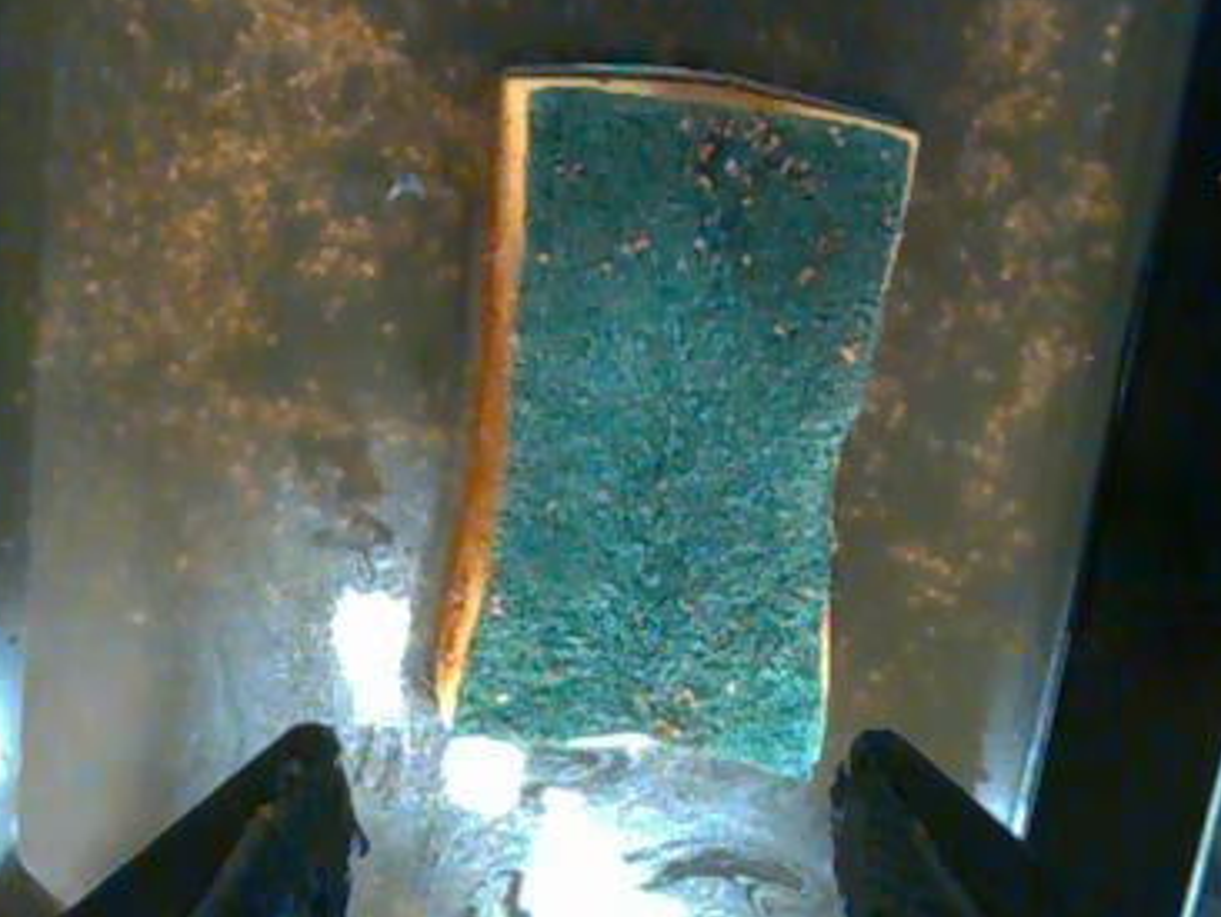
longest side of the sponge:
85 mm
